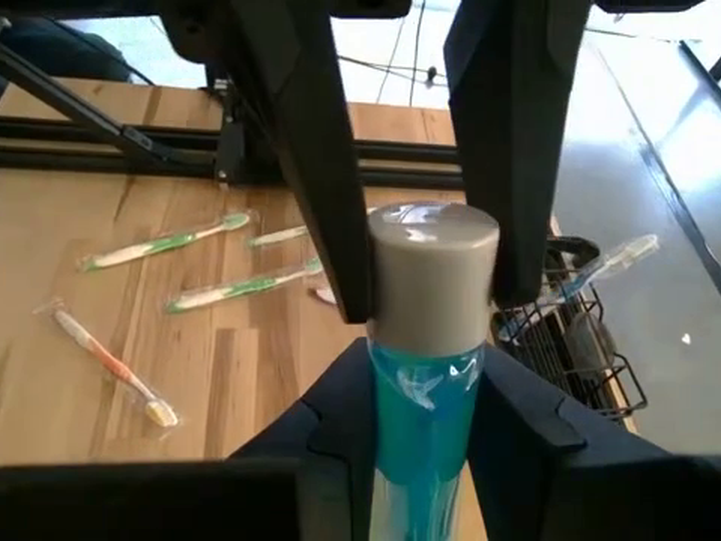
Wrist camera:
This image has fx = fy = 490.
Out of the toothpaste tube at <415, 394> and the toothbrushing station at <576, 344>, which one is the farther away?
I'd go with the toothbrushing station.
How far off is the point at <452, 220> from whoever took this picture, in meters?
It's 0.081 m away.
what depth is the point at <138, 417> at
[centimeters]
I'd say 46.3 cm.
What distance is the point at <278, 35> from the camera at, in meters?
0.076 m.
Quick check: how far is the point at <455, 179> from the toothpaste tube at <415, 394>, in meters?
Looks like 0.648 m.
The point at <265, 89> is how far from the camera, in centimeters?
Estimated at 7.6 cm.
